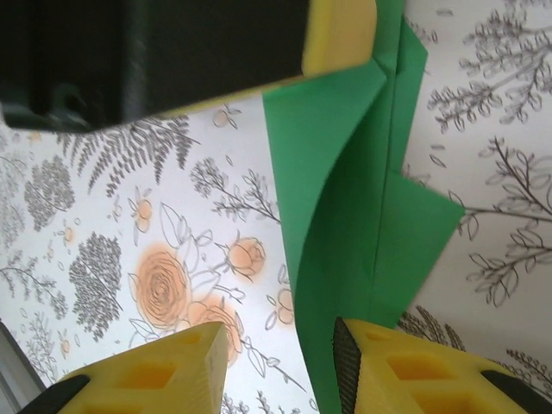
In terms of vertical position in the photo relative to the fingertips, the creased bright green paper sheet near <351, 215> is further up.
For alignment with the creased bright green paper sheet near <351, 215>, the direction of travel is right.
